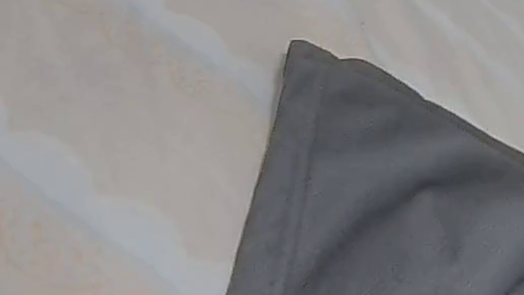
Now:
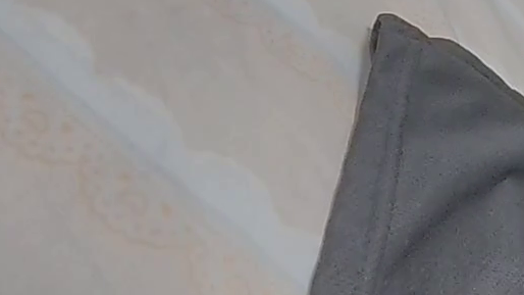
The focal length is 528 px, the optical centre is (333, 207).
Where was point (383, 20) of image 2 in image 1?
[294, 47]
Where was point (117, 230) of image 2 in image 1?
[32, 276]
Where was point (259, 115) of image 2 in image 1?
[168, 153]
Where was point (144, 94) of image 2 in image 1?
[55, 144]
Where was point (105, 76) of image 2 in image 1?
[18, 130]
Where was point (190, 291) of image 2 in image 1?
out of view
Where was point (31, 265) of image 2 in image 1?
out of view
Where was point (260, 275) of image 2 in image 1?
out of view
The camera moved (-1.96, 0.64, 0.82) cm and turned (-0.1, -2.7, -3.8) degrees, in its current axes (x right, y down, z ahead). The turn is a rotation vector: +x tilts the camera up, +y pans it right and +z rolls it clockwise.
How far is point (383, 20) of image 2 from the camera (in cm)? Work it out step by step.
Match in image 1: (294, 47)
Lens distortion: too large to triangulate
Estimated depth ≈ 18.7 cm
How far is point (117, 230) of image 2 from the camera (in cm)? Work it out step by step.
Match in image 1: (32, 276)
Lens distortion: too large to triangulate
Estimated depth ≈ 10.7 cm
